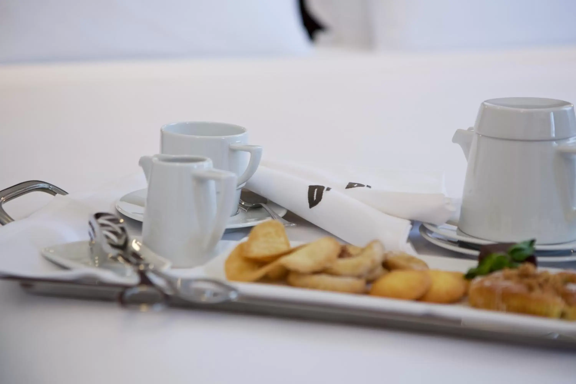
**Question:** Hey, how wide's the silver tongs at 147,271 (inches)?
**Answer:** 1.3 in wide.

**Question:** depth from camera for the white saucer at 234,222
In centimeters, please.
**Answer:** It's 78.9 cm away.

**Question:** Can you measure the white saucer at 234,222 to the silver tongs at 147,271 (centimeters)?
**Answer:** Around 17.9 cm.

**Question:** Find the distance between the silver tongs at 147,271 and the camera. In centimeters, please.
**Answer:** Its depth is about 61.9 cm.

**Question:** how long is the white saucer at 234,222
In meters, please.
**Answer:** My estimate is 0.147 m.

